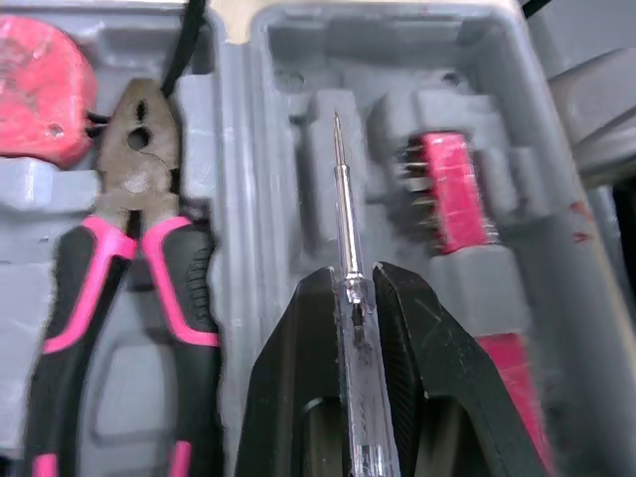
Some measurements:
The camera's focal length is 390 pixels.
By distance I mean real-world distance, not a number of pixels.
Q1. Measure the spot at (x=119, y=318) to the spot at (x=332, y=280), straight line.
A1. approx 3.2 inches

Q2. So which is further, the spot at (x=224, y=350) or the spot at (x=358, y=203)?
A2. The spot at (x=358, y=203) is farther.

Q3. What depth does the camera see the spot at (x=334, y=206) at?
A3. Roughly 5.3 inches from the viewpoint.

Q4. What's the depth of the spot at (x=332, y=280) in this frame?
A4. That's 3.4 inches.

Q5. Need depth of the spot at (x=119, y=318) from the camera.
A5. 5.0 inches, roughly.

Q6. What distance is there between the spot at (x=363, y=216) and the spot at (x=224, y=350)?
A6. Roughly 2.5 inches.

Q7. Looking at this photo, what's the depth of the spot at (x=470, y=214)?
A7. It's 5.4 inches away.

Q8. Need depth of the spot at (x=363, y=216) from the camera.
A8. Maybe 5.5 inches.

